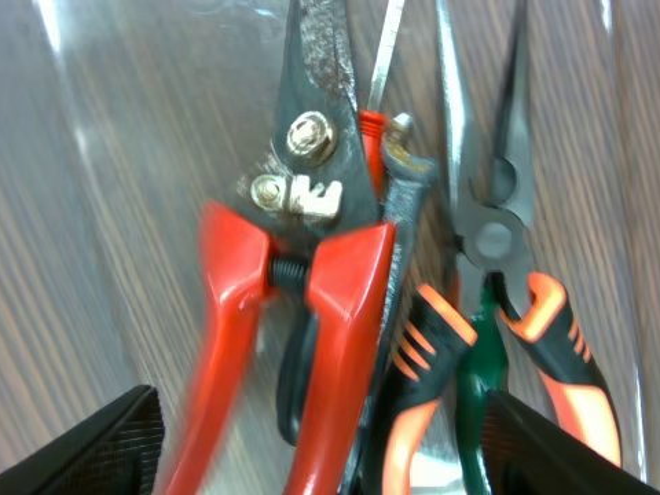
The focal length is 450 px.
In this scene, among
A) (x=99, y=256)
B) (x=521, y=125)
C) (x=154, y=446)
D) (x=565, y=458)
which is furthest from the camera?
(x=99, y=256)

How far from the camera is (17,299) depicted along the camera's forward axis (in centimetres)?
14.9

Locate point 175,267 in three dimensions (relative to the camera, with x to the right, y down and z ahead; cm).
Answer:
(-5.0, 0.6, 14.4)

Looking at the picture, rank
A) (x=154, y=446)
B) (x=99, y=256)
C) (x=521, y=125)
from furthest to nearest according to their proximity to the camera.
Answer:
(x=99, y=256) > (x=521, y=125) > (x=154, y=446)

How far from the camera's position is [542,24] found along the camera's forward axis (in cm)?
12.6

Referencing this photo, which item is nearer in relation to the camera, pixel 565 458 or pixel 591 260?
pixel 565 458

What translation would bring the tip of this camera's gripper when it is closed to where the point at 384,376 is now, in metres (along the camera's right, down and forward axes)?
(0.017, 0.001, 0.028)

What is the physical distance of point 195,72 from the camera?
0.433 ft

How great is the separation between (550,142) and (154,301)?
13.3 cm

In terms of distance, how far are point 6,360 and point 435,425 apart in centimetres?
15.0

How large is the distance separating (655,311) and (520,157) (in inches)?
2.77

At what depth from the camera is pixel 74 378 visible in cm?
15.3

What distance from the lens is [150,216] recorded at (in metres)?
0.141

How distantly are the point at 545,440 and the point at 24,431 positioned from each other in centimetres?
17.3

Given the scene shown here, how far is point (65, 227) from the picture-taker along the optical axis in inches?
5.63

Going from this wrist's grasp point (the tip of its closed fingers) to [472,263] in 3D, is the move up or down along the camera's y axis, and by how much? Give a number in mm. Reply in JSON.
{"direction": "up", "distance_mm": 31}

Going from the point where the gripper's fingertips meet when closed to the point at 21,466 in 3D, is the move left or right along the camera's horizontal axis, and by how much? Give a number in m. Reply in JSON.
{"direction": "left", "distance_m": 0.040}

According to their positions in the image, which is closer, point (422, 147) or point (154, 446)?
point (154, 446)

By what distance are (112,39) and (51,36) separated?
0.019 meters

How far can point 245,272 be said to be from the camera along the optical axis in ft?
0.362

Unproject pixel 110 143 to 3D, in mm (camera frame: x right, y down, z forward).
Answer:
(-69, -33, 137)

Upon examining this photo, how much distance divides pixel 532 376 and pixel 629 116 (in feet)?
0.275

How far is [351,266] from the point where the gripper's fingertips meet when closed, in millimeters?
32

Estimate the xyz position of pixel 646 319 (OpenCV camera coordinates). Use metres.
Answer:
(0.099, 0.023, 0.141)

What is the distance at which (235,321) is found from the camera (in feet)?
0.365

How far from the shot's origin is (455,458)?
0.150m

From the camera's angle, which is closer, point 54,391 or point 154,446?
point 154,446
